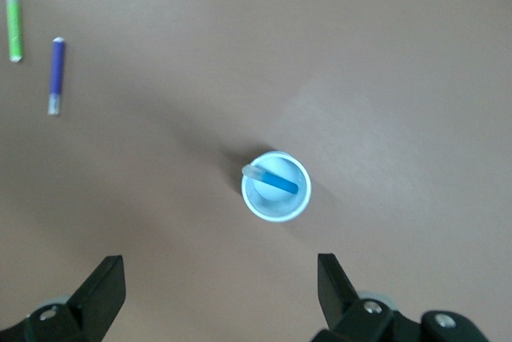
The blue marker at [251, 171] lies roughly 260 mm from the fingertips.
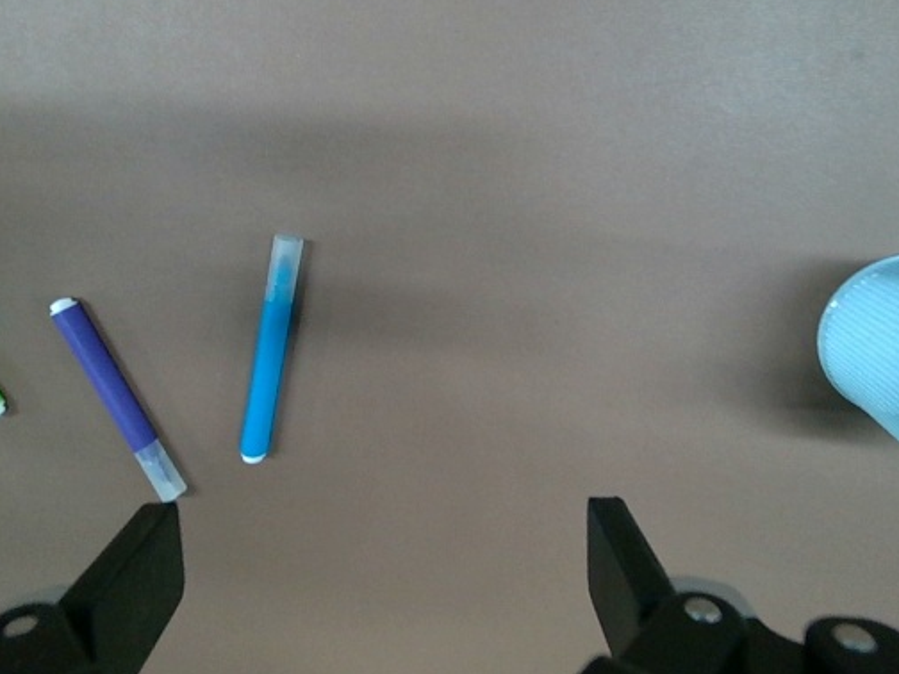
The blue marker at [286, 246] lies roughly 220 mm from the fingertips.
